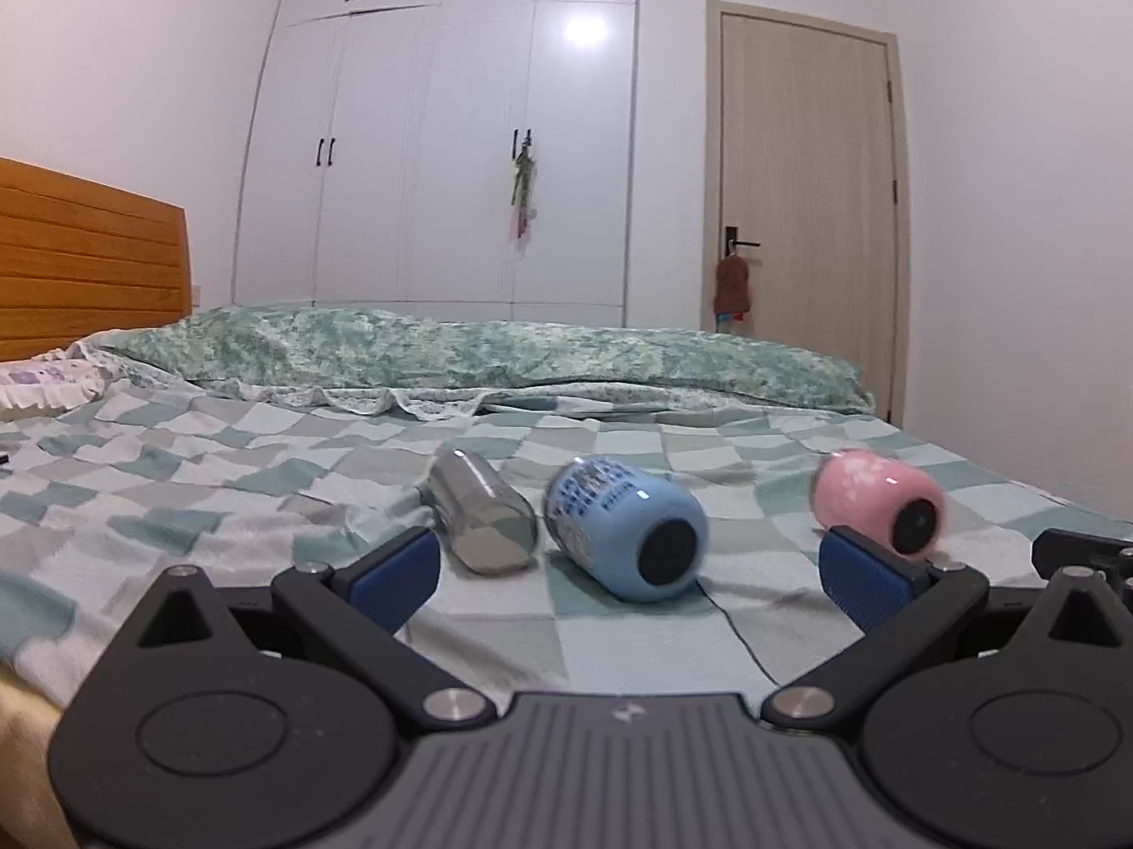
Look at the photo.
If the white wardrobe located at (451, 124) and the door located at (810, 203) are sorted by x with reverse=True, which ends up last, the door located at (810, 203) or the white wardrobe located at (451, 124)?
Answer:
the white wardrobe
Does nudging the blue cup located at (627, 527) on its right side, as the camera sees it, move it closer or farther, relative to the pink cup located at (878, 503)?
Answer:
farther
Project the centers of the blue cup located at (627, 527) and the pink cup located at (878, 503) onto the image's horizontal axis. Which end of the resulting interval, left or right, comes from the blue cup located at (627, 527)?
Answer:
left
Looking through the camera, which side of the white wardrobe located at (451, 124) does the door located at (810, 203) sit on, right or left?
Answer:
right
